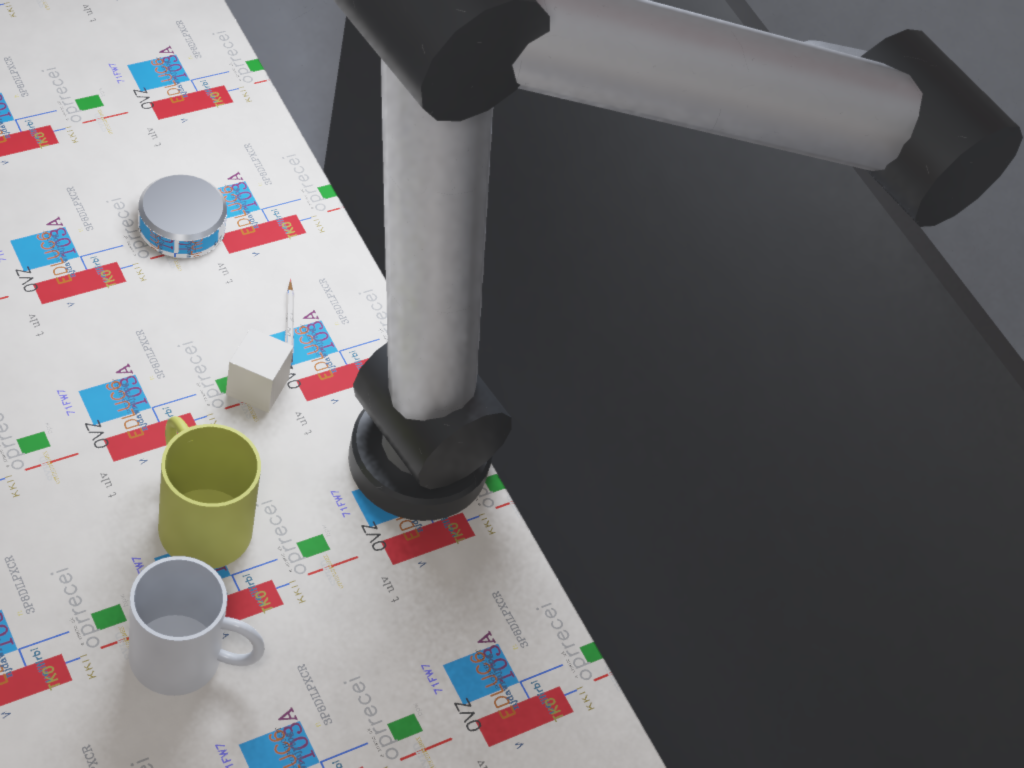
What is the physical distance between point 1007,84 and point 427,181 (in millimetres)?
2374

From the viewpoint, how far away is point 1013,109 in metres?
3.32

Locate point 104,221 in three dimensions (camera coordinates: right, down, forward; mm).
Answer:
(-400, -159, 1757)

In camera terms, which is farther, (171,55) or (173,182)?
(171,55)

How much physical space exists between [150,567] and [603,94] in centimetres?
54.8

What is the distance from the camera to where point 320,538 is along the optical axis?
1.59m

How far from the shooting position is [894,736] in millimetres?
1821

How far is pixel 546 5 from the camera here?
1139mm

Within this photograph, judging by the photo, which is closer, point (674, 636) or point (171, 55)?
point (171, 55)

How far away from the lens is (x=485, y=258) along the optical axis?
2.37 meters

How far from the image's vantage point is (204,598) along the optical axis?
1.48 m

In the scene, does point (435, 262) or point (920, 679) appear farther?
point (920, 679)

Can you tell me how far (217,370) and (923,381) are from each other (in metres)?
0.65

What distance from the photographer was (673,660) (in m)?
2.22

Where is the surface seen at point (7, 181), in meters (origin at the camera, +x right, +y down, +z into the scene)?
(-0.497, -0.199, 1.763)

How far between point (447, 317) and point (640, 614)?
958 millimetres

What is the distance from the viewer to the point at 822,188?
1662mm
